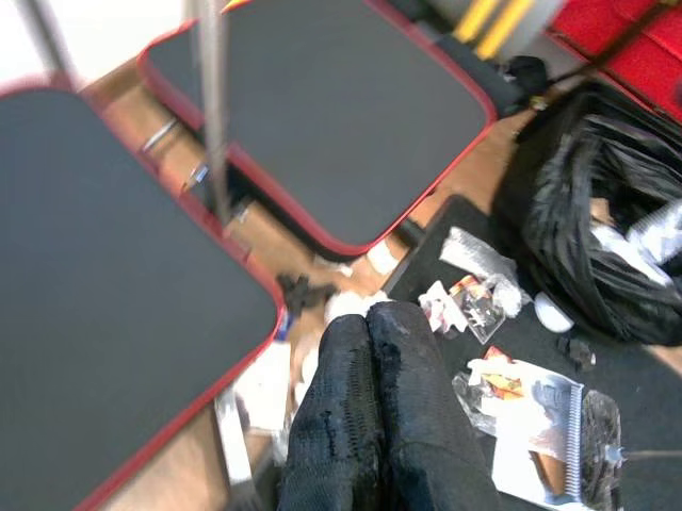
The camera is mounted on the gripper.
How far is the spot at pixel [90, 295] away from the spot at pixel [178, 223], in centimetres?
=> 7 cm
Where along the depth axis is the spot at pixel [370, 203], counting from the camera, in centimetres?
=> 34 cm
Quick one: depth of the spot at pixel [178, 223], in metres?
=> 0.31 m
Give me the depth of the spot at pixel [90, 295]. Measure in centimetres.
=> 27 cm
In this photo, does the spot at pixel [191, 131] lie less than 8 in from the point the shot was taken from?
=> No
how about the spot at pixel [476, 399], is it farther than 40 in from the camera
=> No
